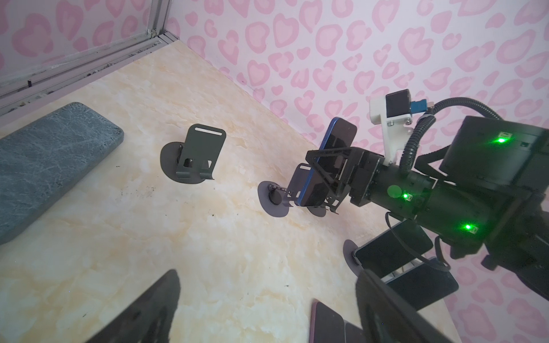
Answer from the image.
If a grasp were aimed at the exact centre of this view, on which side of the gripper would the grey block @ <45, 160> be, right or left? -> left
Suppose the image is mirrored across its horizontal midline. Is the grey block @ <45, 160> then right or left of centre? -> left
